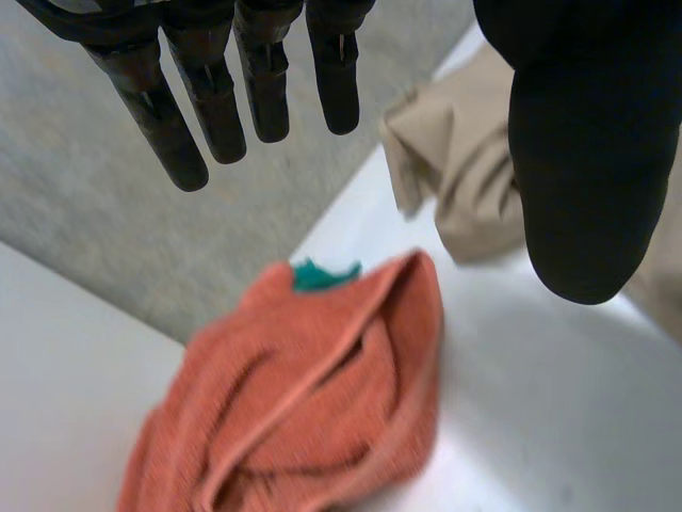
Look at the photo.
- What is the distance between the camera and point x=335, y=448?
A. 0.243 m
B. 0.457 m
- A
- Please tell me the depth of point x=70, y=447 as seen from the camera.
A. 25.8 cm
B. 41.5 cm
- B
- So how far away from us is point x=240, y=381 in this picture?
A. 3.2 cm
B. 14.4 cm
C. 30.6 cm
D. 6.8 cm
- C
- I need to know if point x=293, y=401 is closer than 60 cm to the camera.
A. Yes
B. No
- A
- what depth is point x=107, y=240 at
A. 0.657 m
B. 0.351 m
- A
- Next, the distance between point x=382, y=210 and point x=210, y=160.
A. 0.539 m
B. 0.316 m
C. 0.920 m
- B
